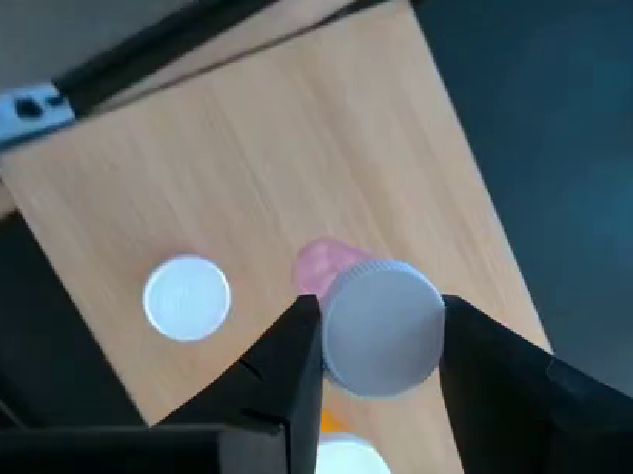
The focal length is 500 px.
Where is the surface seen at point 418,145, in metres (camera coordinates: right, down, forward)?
(0.050, -0.045, 0.245)

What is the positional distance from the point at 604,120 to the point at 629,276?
111 millimetres

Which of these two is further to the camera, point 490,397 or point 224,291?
point 224,291

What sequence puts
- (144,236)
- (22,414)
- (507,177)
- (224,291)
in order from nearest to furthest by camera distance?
1. (224,291)
2. (144,236)
3. (22,414)
4. (507,177)

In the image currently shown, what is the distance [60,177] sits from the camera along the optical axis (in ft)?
0.661

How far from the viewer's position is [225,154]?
0.219 metres

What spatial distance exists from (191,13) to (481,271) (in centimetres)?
19.8

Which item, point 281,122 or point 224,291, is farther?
point 281,122

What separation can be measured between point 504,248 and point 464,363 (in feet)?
0.636

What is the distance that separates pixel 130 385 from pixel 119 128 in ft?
0.347

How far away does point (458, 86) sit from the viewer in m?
0.299

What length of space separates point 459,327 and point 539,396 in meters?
0.025

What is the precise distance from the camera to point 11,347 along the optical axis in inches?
9.42

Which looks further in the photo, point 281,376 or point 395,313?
point 395,313

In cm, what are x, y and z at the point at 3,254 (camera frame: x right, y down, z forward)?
(-14.2, 0.8, 23.5)

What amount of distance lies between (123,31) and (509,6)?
22.7 centimetres

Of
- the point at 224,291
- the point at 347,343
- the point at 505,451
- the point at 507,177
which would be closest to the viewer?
the point at 505,451

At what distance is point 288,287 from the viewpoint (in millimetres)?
229

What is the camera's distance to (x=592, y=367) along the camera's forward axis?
335mm

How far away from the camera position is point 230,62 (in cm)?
21.9

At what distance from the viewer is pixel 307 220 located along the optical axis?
23.0 centimetres

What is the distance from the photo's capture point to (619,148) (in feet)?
1.109

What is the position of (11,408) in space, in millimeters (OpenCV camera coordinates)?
(-144, 81, 242)
